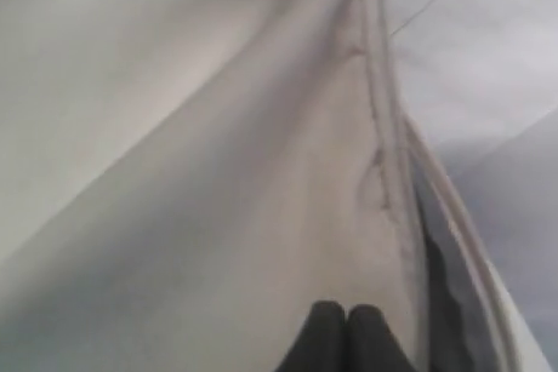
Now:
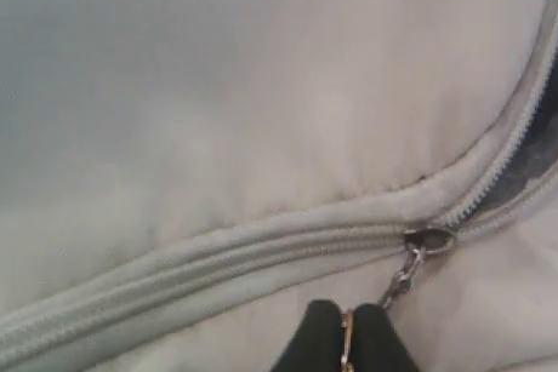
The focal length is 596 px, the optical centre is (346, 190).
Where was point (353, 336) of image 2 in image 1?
on the gripper
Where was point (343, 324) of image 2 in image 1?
on the gripper
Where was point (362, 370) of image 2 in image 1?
on the gripper
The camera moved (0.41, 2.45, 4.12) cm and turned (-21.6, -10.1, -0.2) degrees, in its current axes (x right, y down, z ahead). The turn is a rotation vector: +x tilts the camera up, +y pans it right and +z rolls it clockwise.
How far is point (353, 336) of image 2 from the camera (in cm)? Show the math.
Match in image 1: it moves with the camera, so can't triangulate
Depth ≈ 10.3 cm
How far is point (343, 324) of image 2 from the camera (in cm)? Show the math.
Match in image 1: it moves with the camera, so can't triangulate
Depth ≈ 10.6 cm
